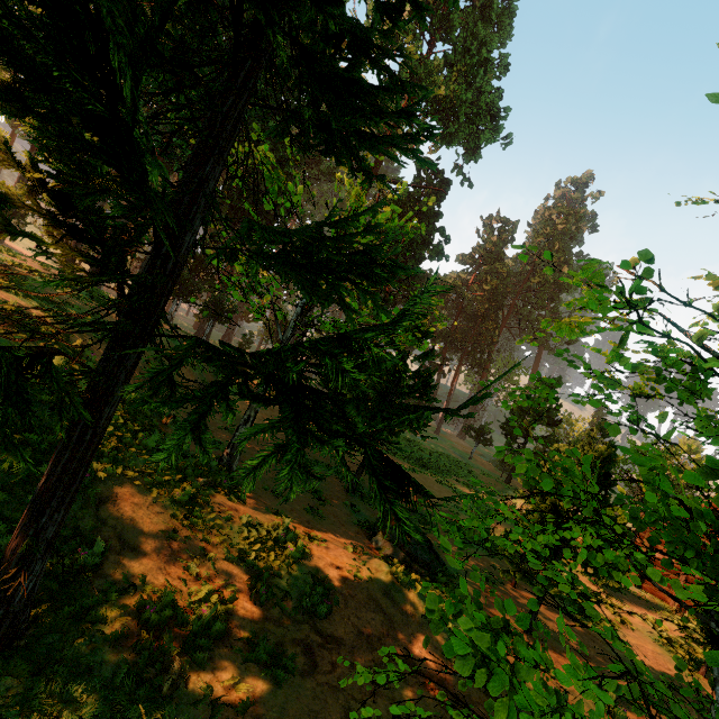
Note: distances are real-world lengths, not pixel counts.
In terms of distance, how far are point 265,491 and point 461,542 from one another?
11.3 metres

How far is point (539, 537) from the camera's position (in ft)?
13.6

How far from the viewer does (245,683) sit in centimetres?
549

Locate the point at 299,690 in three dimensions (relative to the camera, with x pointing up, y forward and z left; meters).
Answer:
(-5.25, 5.70, 0.95)

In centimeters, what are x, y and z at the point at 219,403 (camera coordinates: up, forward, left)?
(-37, 299, 116)

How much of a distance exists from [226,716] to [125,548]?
11.7 ft

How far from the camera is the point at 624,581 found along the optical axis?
4.88 meters

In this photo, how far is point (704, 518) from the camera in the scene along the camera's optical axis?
2850 mm

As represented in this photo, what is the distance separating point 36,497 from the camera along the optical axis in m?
4.55

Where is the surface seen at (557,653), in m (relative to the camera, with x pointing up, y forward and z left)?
(-8.68, 10.62, -5.86)

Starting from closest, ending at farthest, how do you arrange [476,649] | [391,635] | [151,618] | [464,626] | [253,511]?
[464,626], [476,649], [151,618], [391,635], [253,511]

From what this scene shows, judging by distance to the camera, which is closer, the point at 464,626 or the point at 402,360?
the point at 464,626

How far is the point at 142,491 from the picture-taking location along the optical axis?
826 cm

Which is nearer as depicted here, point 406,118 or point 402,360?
point 406,118

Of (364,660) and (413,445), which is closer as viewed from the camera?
(364,660)

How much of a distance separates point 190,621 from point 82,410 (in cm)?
449

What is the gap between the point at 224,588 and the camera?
712cm

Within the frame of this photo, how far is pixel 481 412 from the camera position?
258 ft

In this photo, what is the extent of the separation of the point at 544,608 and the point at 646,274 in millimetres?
13098

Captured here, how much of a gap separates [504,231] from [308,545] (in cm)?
6025

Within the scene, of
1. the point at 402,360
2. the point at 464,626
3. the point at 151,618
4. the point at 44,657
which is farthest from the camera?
the point at 402,360

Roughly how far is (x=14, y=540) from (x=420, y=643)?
7475 millimetres

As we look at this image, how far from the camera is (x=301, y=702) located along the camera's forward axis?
551 centimetres
